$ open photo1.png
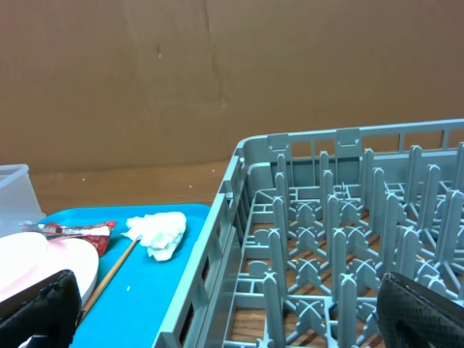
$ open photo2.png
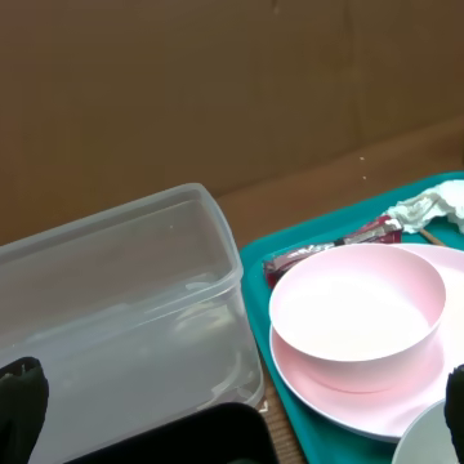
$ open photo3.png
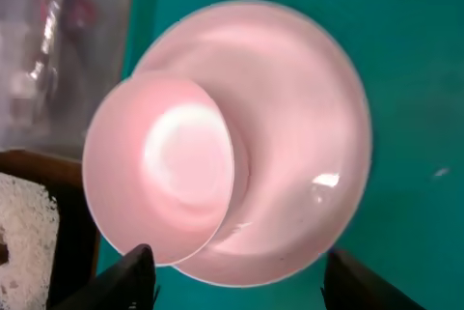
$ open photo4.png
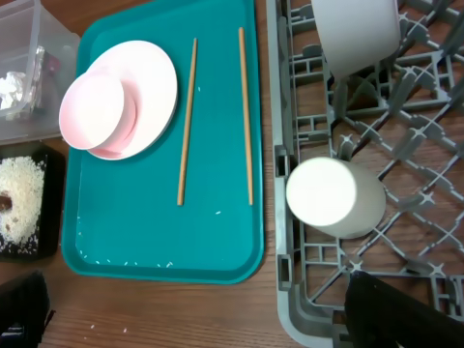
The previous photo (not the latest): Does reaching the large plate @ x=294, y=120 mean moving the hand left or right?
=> right
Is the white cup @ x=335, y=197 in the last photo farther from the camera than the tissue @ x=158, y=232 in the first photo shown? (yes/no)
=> No
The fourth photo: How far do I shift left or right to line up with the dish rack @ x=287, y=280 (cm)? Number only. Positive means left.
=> -7.8
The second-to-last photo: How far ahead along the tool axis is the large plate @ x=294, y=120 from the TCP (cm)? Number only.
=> 11.6
